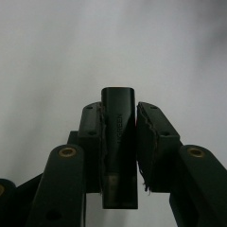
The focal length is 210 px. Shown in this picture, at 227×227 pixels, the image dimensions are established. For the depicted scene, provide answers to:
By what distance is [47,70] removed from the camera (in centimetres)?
17.2

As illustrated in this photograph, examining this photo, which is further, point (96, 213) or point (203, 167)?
point (96, 213)

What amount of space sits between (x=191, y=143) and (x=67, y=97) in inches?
3.96

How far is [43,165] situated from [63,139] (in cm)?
2.4

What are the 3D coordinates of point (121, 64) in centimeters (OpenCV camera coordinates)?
(0.7, -4.2, 17.8)

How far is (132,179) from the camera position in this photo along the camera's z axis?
8.6 centimetres

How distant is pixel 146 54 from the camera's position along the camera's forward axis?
0.601ft

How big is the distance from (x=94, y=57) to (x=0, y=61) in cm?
8.3

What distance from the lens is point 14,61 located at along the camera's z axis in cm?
17.5

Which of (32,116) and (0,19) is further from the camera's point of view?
(0,19)

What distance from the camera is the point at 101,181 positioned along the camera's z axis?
8.1cm

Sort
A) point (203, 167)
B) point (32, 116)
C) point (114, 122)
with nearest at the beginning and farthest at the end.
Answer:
point (203, 167)
point (114, 122)
point (32, 116)

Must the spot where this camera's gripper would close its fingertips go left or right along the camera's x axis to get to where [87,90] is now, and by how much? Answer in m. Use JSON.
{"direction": "left", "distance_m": 0.024}

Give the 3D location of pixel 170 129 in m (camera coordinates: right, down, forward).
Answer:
(0.021, 0.006, 0.078)

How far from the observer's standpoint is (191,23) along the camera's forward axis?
199 millimetres

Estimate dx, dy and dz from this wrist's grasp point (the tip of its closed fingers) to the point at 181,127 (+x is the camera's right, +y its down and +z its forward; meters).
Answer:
(0.050, 0.003, 0.045)

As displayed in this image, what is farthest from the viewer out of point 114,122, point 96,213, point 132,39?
point 132,39

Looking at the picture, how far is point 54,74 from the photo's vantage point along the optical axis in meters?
0.171

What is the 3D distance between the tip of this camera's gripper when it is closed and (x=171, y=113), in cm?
6.6

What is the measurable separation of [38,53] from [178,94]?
12.5 centimetres

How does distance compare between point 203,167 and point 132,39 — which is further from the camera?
point 132,39

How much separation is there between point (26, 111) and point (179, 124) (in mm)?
118

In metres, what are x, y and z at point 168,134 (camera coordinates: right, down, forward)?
(0.020, 0.008, 0.076)

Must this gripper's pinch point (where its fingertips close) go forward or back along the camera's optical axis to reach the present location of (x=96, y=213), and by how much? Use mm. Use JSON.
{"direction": "forward", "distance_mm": 19}

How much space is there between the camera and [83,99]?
6.44 inches

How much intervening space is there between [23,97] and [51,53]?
0.048 meters

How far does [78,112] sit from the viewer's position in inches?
6.27
